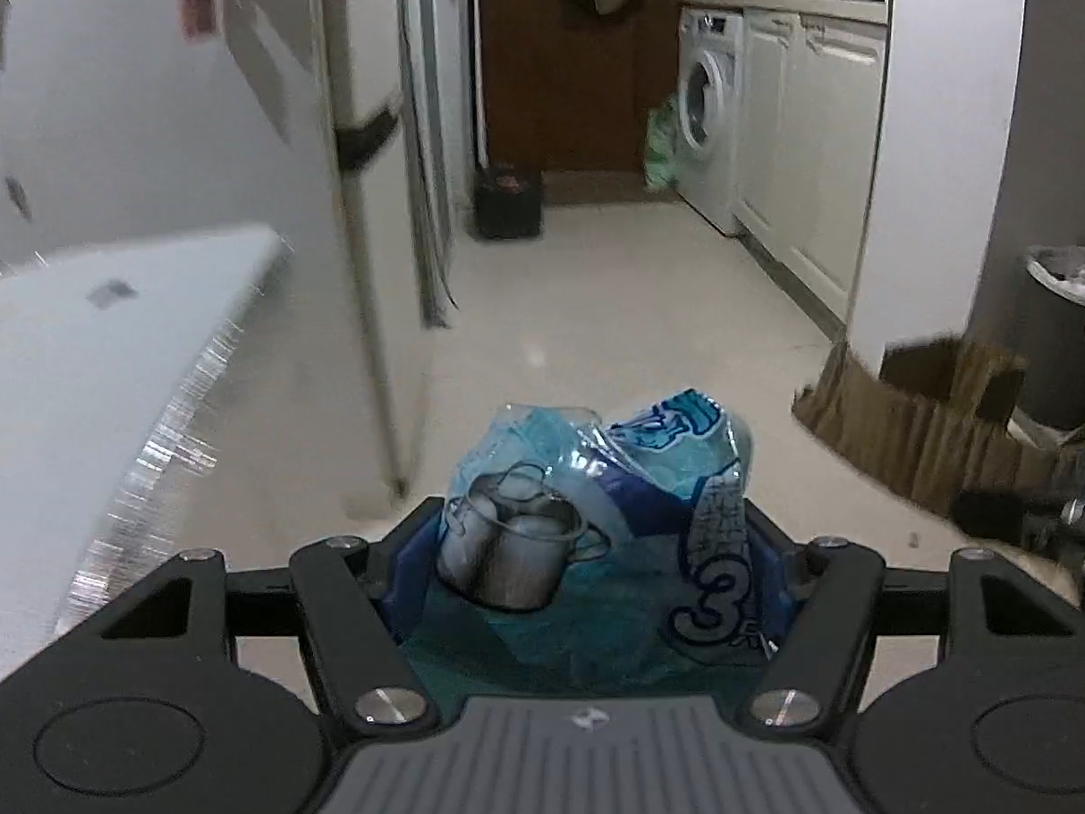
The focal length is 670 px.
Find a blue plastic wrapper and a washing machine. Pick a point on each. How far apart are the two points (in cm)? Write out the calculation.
Blue plastic wrapper: at (591, 565), depth ≈ 11.5 cm
Washing machine: at (711, 37), depth ≈ 221.4 cm
Gap in the image plane ≈ 128.0 cm
Depth gap = 221.4 − 11.5 = 209.9 cm
Distance = √(gap in the image plane² + depth gap²) = √(128.0² + 209.9²) = 245.8 cm
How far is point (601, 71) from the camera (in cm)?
277.2
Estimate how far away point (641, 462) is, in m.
0.123
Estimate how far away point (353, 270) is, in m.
0.992
